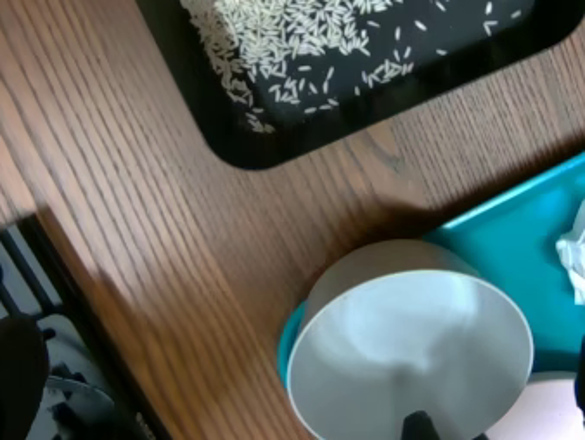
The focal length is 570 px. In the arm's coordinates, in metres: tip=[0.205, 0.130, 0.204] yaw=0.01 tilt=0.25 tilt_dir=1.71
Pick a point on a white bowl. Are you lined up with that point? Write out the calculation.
White bowl: pixel (412, 342)
Spot straight below the gripper: (323, 135)
Offset right in the image ≈ 0.053 m
Offset up in the image ≈ -0.124 m
Image right, in the arm's axes = (cos(yaw), sin(yaw)) = (cos(0.01), sin(0.01)) = (1.000, 0.010)
Image up, in the arm's axes = (-sin(yaw), cos(yaw)) = (-0.010, 1.000)
Move = offset right × image right + offset up × image up = 0.053 × (1.000, 0.010) + (-0.124) × (-0.010, 1.000) = (0.054, -0.123) m
Goal = tip + move = (0.205, 0.130) + (0.054, -0.123) = (0.259, 0.007) m
Length of the move = √(0.054² + (-0.123)²) = 0.134 m
Lined up (within 0.02 m)? 0.134 ≥ 0.02, so no
